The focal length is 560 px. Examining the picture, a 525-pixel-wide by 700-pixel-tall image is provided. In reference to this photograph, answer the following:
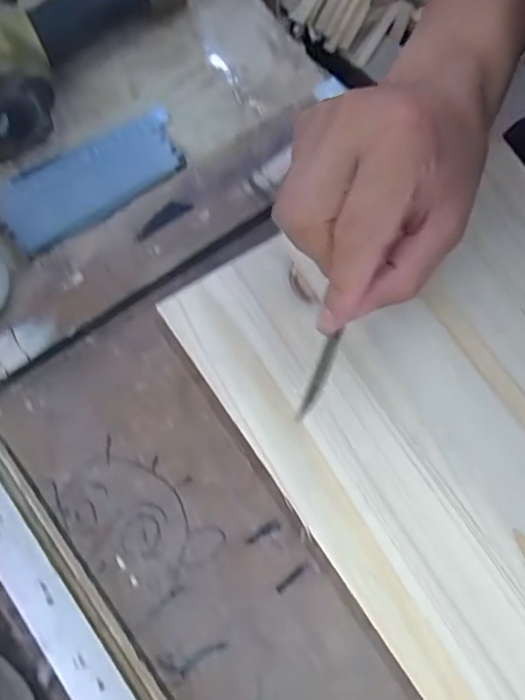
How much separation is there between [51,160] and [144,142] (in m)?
0.066

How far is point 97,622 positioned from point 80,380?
0.434ft

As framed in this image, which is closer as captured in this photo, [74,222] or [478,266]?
[478,266]

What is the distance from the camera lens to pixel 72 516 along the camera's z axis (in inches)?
12.14

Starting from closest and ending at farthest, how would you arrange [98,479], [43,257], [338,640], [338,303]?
1. [338,303]
2. [338,640]
3. [98,479]
4. [43,257]

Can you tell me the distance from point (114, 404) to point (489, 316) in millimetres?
222

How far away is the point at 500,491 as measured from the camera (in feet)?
0.987

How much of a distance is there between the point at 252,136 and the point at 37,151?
147mm

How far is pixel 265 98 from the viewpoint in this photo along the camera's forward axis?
0.393 meters

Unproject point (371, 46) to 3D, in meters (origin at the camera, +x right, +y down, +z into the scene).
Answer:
(0.217, -0.606, 1.146)

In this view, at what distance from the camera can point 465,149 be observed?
27.2 cm

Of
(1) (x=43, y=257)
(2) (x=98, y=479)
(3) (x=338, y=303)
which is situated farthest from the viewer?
(1) (x=43, y=257)

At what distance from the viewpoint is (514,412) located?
312 millimetres

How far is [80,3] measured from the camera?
0.378 m

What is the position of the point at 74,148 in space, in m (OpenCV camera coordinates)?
(-0.128, -0.137, 0.383)

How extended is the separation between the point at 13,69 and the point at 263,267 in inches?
7.52

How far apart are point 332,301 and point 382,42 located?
3.517 feet

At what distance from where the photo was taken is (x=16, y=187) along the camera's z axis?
371 millimetres

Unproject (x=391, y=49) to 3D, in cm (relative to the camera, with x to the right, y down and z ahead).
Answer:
(25.6, -59.7, 114.2)

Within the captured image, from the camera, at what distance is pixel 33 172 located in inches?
14.89

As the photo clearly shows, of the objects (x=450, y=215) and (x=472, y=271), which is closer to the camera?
(x=450, y=215)

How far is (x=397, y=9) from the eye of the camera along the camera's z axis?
112.5 centimetres
